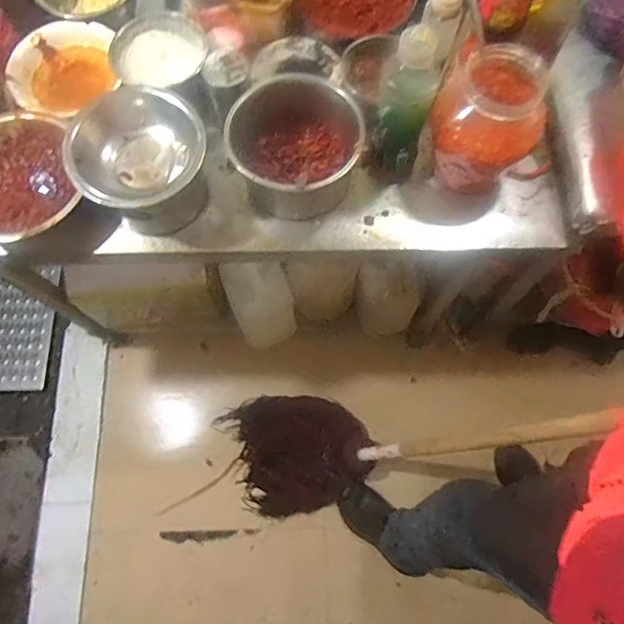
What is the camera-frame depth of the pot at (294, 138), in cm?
68.7
